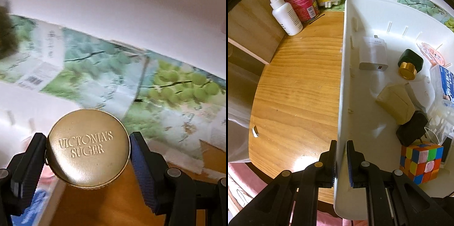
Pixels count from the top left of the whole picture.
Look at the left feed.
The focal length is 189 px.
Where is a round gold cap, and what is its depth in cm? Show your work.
Position in the image: (88, 148)
Endpoints: (49, 133), (127, 164)
Span in pixels = √((127 - 49)² + (164 - 133)²) = 84 px
Physical span ≈ 5.5 cm
Depth = focal length × physical span / span in pixels = 189 × 5.5 / 84 = 12.4 cm
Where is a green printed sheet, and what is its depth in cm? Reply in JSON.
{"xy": [146, 86], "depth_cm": 34.0}
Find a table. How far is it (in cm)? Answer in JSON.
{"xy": [110, 222], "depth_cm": 19.7}
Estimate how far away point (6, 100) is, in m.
0.264
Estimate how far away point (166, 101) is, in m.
0.337
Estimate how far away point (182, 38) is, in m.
0.253
